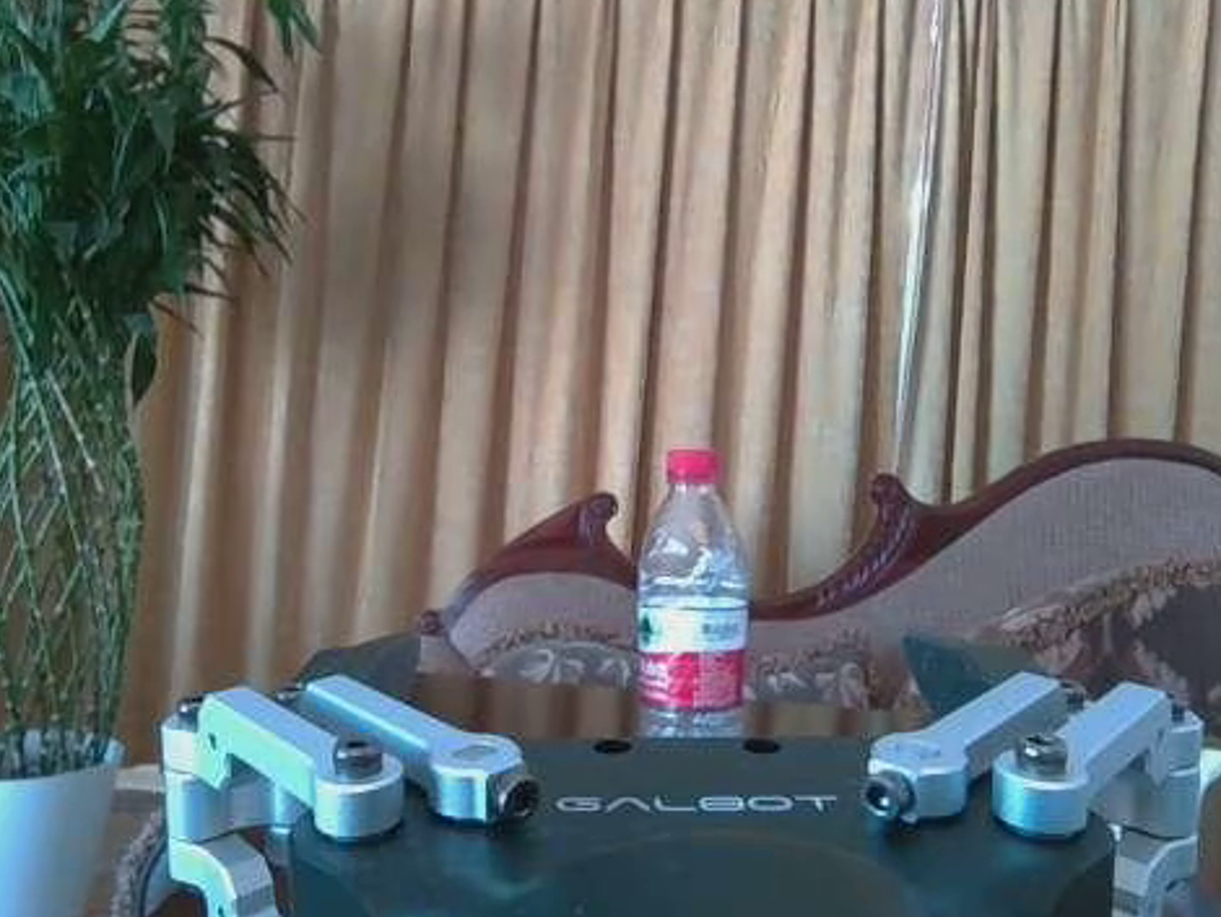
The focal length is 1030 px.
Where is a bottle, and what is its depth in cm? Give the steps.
Position in the image: (689, 588)
Edges: (637, 593), (749, 593)
Size in the image = 749 − 637 = 112 px
True size ≈ 6.5 cm
Distance from the camera = focal length × true size ÷ size in the image = 1030 × 6.5 ÷ 112 = 59.8 cm
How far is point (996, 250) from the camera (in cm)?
257.6
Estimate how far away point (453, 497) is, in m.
2.582
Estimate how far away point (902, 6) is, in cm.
255.9
